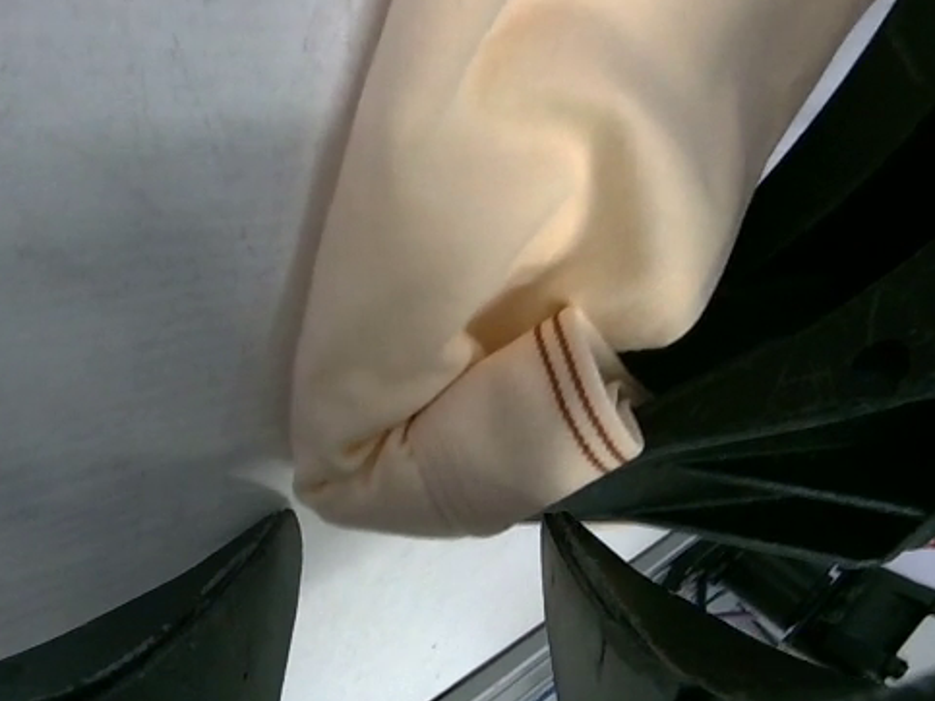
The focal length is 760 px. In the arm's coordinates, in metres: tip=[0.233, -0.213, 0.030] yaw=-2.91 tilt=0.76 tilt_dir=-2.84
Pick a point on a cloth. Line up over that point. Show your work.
Cloth: at (570, 126)
Going straight down, the gripper lands at: (362, 470)
Gap right in the image ≈ 0.031 m
Gap up in the image ≈ 0.071 m
Image right, in the arm's axes = (cos(yaw), sin(yaw)) = (cos(-2.91), sin(-2.91)) = (-0.973, -0.230)
Image up, in the arm's axes = (-sin(yaw), cos(yaw)) = (0.230, -0.973)
Move = gap right * image right + gap up * image up = 0.031 * (-0.973, -0.230) + 0.071 * (0.230, -0.973) = (-0.014, -0.076) m
Target = tip + move = (0.233, -0.213) + (-0.014, -0.076) = (0.219, -0.289) m
Distance to move = sqrt((-0.014)^2 + (-0.076)^2) = 0.077 m
Lined up before moving (within 0.02 m)? 0.077 >= 0.02, so no
